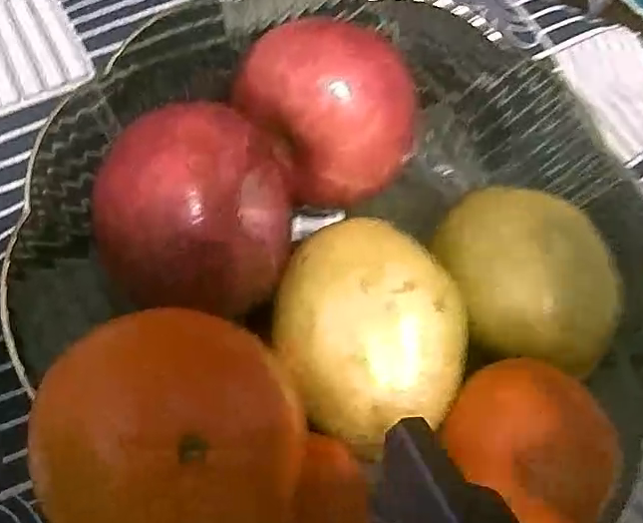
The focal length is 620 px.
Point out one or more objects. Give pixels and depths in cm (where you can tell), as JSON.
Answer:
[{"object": "large orange", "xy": [168, 441], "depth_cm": 11.6}, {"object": "glass bowl", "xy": [542, 67]}]

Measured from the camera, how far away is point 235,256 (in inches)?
7.29

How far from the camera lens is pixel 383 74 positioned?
208 mm

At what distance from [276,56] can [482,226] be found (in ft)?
0.300

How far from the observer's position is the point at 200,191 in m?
0.177

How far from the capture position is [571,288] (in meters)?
0.197

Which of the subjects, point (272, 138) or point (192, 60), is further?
point (192, 60)

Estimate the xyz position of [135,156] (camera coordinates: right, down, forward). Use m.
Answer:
(-0.056, -0.032, 0.178)

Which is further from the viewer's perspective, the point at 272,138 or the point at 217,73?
the point at 217,73

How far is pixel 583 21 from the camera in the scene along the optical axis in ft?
1.010

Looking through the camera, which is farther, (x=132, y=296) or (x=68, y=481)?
(x=132, y=296)

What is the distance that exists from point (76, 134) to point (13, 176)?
0.040 meters

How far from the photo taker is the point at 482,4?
30.0 cm

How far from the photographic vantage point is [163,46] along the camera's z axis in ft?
0.780

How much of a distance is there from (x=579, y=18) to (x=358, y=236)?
0.219 m

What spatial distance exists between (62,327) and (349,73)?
0.441 ft

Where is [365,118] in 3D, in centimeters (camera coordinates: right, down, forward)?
(1.6, -4.8, 20.5)

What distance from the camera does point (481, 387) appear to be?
0.599 ft
